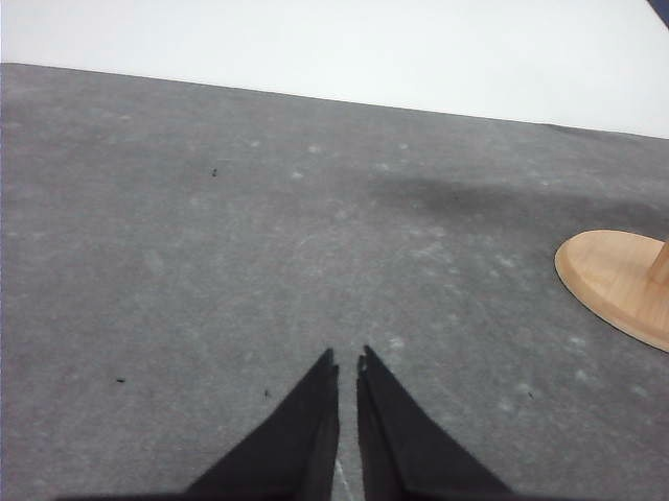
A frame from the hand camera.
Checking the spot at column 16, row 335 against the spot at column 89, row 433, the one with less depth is the spot at column 89, row 433.
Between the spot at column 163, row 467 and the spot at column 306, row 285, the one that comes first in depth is the spot at column 163, row 467.
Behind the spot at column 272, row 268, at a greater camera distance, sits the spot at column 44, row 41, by 11.8 inches.
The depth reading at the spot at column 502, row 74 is 27.8 inches.
